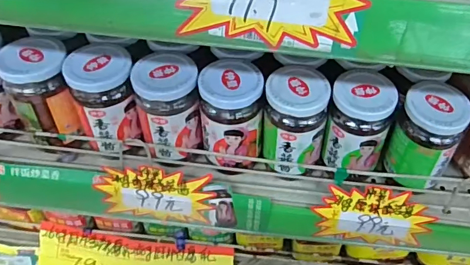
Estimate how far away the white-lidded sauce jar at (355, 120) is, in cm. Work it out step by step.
Edge pixels: (369, 70), (352, 170)
Actual span ≈ 10.1 cm
Span in pixels = sqrt((369 - 352)^2 + (170 - 70)^2) = 101 px
Focal length ≈ 440 px
Distance = focal length * actual span / span in pixels = 440 * 10.1 / 101 = 44.0 cm
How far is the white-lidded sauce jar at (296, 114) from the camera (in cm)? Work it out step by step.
Edge pixels: (301, 66), (286, 175)
Actual span ≈ 10.9 cm
Span in pixels = sqrt((301 - 286)^2 + (175 - 66)^2) = 110 px
Distance = focal length * actual span / span in pixels = 440 * 10.9 / 110 = 43.6 cm
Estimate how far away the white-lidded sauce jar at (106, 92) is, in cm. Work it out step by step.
Edge pixels: (87, 44), (128, 150)
Actual span ≈ 11.2 cm
Span in pixels = sqrt((128 - 87)^2 + (150 - 44)^2) = 114 px
Distance = focal length * actual span / span in pixels = 440 * 11.2 / 114 = 43.2 cm
